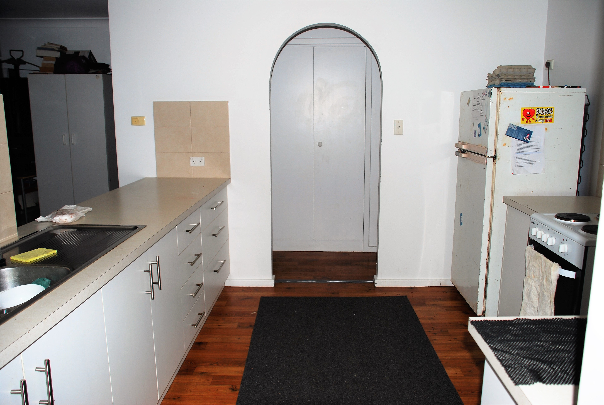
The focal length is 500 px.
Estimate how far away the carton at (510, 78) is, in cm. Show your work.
Edges: (486, 79), (534, 76)
Physical span: about 32.7 cm
Span in the image = sqrt((534 - 486)^2 + (79 - 76)^2) = 48 px
Depth = focal length * physical span / span in the image = 500 * 32.7 / 48 = 340.6 cm
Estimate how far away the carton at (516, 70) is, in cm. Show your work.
Edges: (494, 70), (535, 69)
Physical span: about 27.8 cm
Span in the image = sqrt((535 - 494)^2 + (70 - 69)^2) = 41 px
Depth = focal length * physical span / span in the image = 500 * 27.8 / 41 = 339.0 cm
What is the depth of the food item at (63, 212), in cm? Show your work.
Edges: (35, 219), (91, 208)
Physical span: about 29.1 cm
Span in the image = sqrt((91 - 35)^2 + (219 - 208)^2) = 57 px
Depth = focal length * physical span / span in the image = 500 * 29.1 / 57 = 255.3 cm
